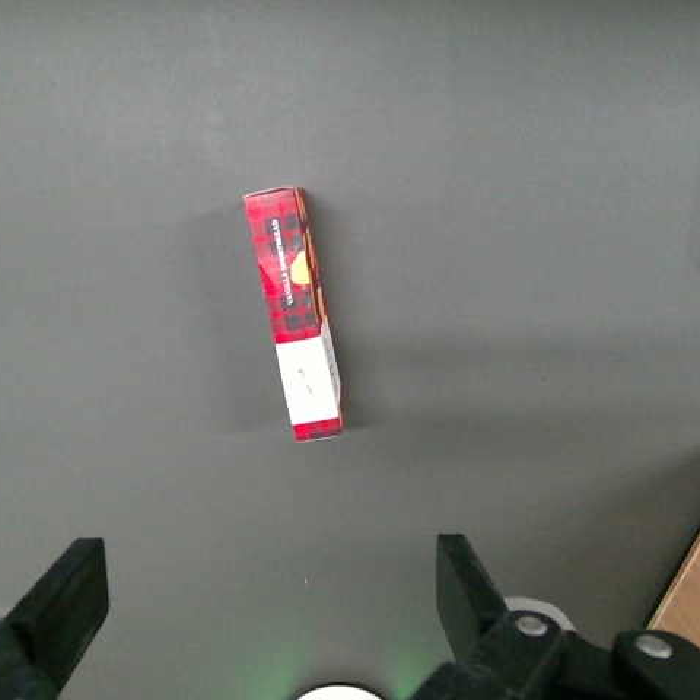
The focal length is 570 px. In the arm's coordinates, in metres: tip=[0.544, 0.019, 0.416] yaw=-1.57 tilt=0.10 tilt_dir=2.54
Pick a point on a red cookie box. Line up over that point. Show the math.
Red cookie box: at (296, 314)
Going straight down, the gripper lands at: (313, 326)
Gap right in the picture ≈ -0.014 m
Gap up in the picture ≈ 0.011 m
Picture right, in the arm's axes = (cos(yaw), sin(yaw)) = (cos(-1.57), sin(-1.57)) = (0.001, -1.000)
Picture up, in the arm's axes = (-sin(yaw), cos(yaw)) = (1.000, 0.001)
Move = gap right × picture right + gap up × picture up = -0.014 × (0.001, -1.000) + 0.011 × (1.000, 0.001) = (0.011, 0.014) m
Target = tip + move = (0.544, 0.019) + (0.011, 0.014) = (0.555, 0.033) m
Distance to move = √(0.011² + 0.014²) = 0.018 m
Lined up before moving (within 0.02 m)? 0.018 < 0.02, so yes
